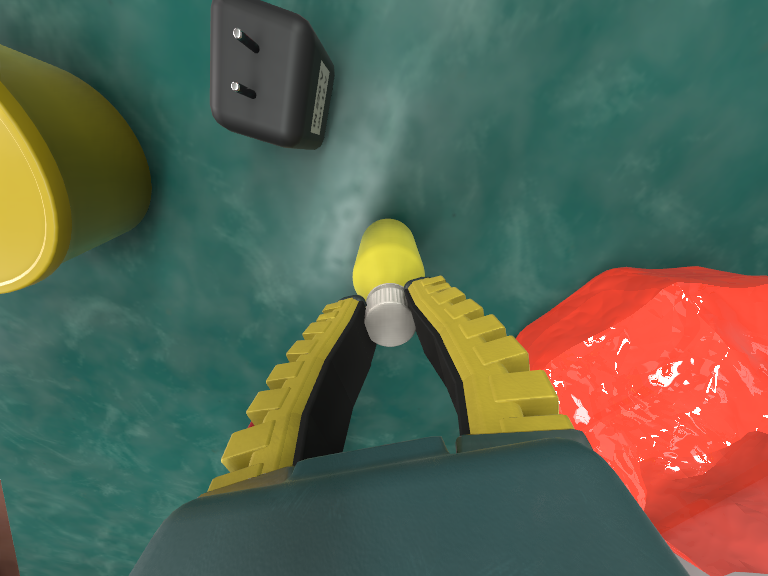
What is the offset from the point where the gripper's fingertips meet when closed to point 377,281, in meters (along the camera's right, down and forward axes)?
(-0.007, -0.018, 0.013)

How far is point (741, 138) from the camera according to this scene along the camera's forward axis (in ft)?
0.692

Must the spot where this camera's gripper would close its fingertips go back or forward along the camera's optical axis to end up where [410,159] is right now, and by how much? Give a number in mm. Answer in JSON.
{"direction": "forward", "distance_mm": 80}

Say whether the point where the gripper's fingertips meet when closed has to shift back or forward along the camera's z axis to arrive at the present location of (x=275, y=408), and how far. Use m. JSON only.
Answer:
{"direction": "back", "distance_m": 0.058}

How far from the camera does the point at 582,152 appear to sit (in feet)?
0.709

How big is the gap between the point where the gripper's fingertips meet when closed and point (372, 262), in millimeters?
38

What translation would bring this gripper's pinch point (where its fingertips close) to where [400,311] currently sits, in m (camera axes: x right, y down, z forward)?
(0.005, -0.003, -0.012)

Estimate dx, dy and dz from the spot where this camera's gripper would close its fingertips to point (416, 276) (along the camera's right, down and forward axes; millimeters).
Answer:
(16, -21, 25)

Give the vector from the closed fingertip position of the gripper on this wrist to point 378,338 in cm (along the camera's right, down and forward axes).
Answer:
(-0.6, 1.1, -0.5)

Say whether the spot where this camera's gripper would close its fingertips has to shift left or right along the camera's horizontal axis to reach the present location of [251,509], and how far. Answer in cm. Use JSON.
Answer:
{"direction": "left", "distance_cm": 2.5}

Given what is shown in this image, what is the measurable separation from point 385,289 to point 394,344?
28 mm

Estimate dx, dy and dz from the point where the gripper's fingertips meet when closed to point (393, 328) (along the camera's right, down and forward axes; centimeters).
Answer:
(0.1, 0.5, -0.8)

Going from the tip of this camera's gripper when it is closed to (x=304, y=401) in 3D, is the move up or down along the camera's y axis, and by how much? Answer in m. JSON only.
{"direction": "down", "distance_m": 0.020}

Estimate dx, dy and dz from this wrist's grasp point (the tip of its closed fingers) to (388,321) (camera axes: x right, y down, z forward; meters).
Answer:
(-0.001, 0.002, -0.009)

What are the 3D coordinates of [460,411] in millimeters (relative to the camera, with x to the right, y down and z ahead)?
(18, 30, 66)

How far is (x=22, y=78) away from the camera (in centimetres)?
14.9

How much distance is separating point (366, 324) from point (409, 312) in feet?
0.070

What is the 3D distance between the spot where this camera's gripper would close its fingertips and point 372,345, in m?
0.017

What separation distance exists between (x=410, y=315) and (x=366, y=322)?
2.1cm

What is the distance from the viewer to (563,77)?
0.642 feet
